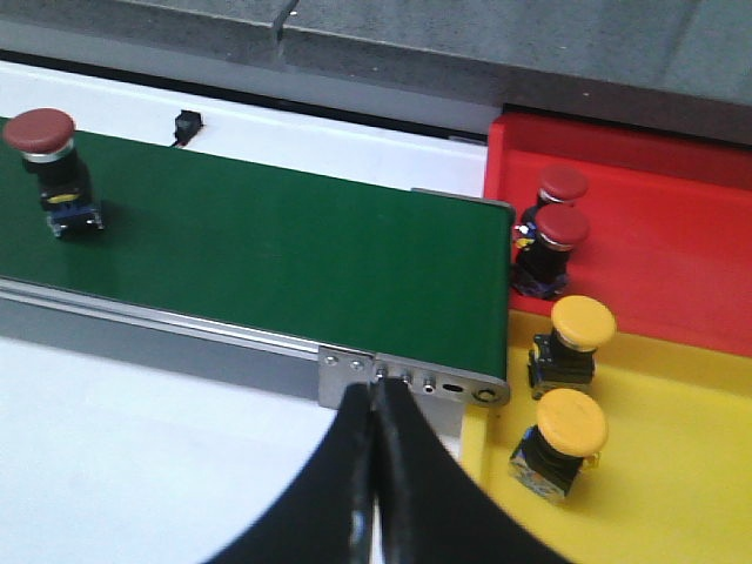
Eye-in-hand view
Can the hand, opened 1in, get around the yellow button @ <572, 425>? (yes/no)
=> No
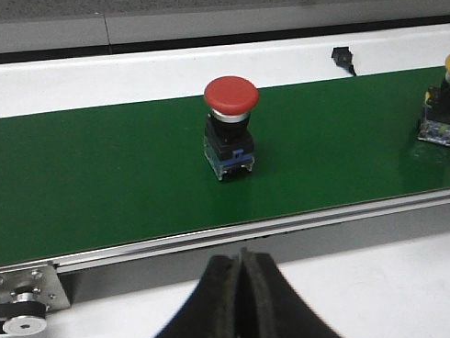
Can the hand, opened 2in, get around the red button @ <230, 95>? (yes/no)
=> Yes
